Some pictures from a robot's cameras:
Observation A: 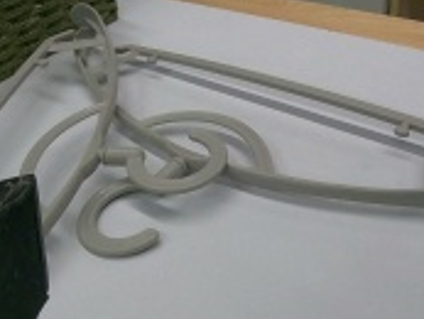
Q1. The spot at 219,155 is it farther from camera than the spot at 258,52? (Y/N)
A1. N.

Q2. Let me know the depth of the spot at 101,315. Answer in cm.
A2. 27.5

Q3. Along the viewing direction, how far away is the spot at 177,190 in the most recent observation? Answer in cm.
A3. 32.0

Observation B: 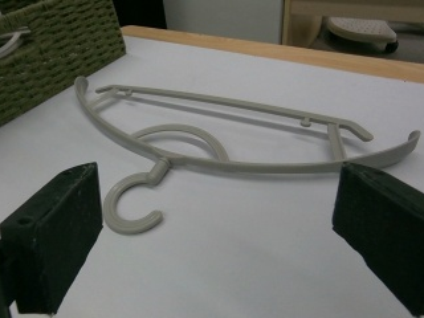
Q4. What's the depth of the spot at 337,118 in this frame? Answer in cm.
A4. 29.5

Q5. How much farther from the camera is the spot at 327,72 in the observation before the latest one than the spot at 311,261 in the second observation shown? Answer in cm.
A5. 22.9

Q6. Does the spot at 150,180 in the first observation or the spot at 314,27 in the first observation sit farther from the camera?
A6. spot at 314,27 in the first observation

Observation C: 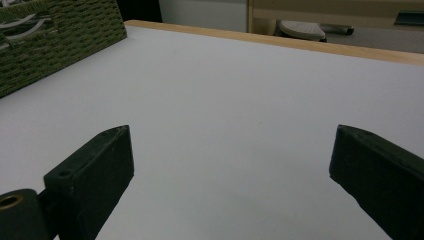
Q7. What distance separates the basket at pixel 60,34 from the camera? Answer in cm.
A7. 41.2

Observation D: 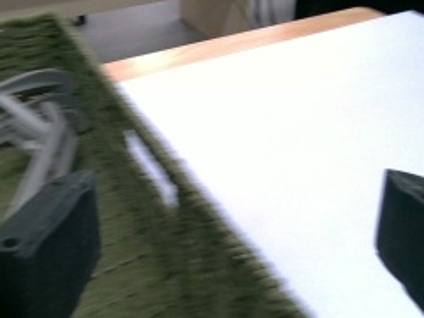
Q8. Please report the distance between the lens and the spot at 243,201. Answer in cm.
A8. 33.0

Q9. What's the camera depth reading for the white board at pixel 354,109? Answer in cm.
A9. 44.7

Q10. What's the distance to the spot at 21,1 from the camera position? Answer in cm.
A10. 127.3

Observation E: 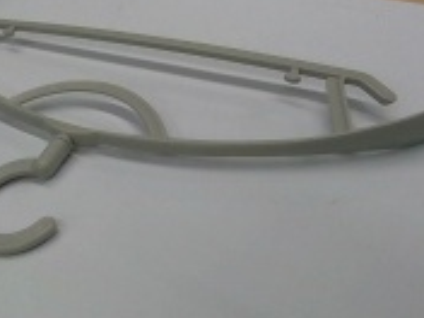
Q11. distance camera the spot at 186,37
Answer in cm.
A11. 40.0

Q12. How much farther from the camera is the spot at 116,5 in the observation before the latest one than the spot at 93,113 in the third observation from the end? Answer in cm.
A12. 114.1

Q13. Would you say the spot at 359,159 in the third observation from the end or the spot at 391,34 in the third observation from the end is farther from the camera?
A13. spot at 391,34 in the third observation from the end

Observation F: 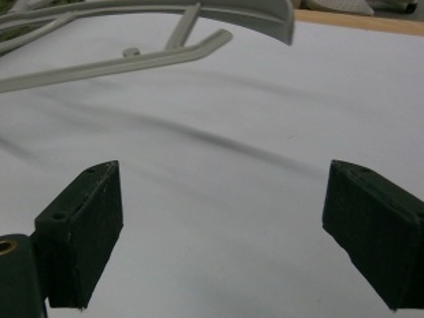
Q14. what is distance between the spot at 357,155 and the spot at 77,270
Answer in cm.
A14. 20.9

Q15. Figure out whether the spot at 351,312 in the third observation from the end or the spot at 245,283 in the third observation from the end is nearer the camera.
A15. spot at 245,283 in the third observation from the end

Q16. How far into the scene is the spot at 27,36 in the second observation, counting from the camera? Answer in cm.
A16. 36.6

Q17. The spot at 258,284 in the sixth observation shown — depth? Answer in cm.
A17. 16.1

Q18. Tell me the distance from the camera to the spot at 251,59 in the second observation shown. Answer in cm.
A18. 44.2

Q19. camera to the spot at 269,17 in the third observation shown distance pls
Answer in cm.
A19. 139.3

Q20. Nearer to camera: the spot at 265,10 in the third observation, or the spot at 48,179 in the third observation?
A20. spot at 48,179 in the third observation

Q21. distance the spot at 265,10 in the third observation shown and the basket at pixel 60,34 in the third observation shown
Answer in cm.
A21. 127.4

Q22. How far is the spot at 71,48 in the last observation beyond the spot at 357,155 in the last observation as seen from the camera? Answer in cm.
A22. 17.5

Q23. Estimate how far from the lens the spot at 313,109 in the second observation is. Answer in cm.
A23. 33.5

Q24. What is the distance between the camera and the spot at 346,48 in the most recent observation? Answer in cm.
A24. 33.5

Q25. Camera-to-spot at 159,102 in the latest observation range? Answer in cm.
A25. 29.0

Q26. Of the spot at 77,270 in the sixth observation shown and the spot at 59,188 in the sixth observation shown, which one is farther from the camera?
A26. spot at 59,188 in the sixth observation shown

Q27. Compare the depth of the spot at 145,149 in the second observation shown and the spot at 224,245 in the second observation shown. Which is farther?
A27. spot at 145,149 in the second observation shown

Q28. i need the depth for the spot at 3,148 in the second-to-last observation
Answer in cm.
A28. 31.6

